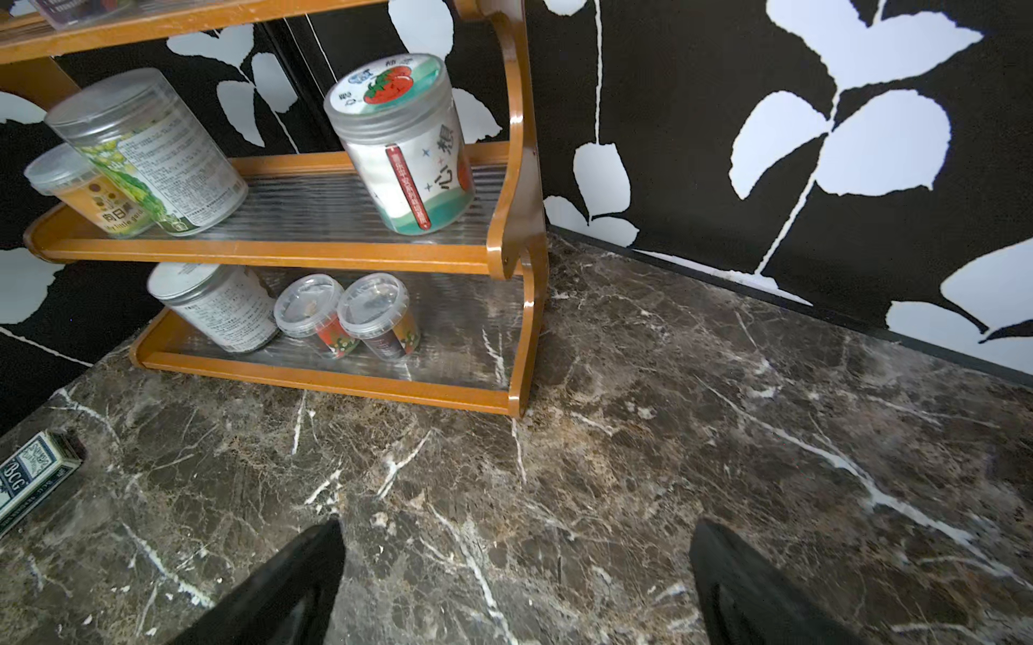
Does a 3.4 cm opening suffice to grasp the jar located at [389, 106] across its width?
(1) Yes (2) No

(2)

At what distance from the camera does the can located at [220, 299] appear?
(1) 64.1 cm (2) 38.2 cm

(2)

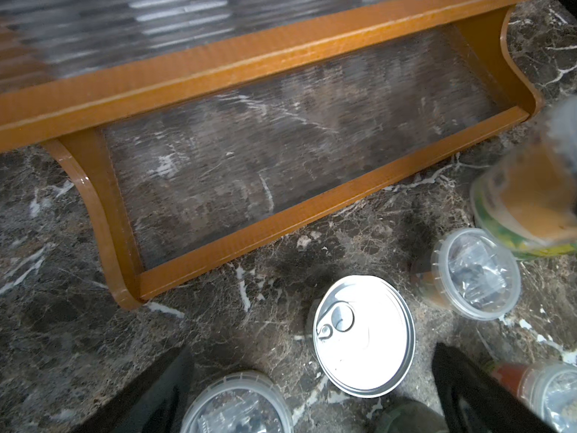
Does a 20 cm opening suffice to grasp the silver tin can located at [361, 328] across its width?
(1) No (2) Yes

(2)

At what distance from the camera does the silver tin can located at [361, 328] appear?
(1) 8.2 cm (2) 1.7 cm (3) 3.8 cm (4) 18.0 cm

(4)

